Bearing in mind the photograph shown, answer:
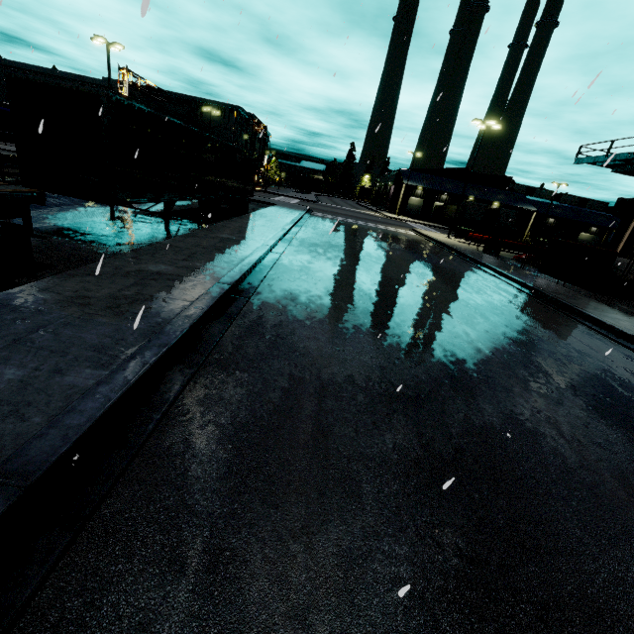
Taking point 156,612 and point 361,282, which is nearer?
point 156,612

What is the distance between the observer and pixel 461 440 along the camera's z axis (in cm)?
404

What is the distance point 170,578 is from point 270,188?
70370 mm

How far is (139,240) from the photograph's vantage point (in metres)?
10.7

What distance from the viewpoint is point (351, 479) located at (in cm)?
316

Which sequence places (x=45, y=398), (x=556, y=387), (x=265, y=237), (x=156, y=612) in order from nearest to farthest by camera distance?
1. (x=156, y=612)
2. (x=45, y=398)
3. (x=556, y=387)
4. (x=265, y=237)

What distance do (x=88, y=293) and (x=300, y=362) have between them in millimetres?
3699

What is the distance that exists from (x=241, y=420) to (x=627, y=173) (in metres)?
34.1

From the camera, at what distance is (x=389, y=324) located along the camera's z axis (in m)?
7.32

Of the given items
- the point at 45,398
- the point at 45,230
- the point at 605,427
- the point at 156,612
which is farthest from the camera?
the point at 45,230

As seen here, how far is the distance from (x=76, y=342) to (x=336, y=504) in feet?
11.9

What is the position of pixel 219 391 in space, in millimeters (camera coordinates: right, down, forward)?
(-1236, 947, 4016)

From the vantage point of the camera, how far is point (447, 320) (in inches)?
330

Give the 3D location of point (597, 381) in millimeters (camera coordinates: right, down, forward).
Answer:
(5797, 1339, 6543)

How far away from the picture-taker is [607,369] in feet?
23.9

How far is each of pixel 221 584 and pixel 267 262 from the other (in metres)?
8.81

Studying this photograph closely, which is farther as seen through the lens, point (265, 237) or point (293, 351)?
point (265, 237)

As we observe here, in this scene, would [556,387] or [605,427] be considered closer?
[605,427]

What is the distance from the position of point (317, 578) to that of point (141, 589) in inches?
46.6

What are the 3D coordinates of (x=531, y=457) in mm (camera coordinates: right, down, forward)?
(2702, 1766, 3994)

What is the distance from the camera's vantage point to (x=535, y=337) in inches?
334

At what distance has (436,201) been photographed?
61281 mm

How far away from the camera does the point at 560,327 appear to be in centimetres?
984
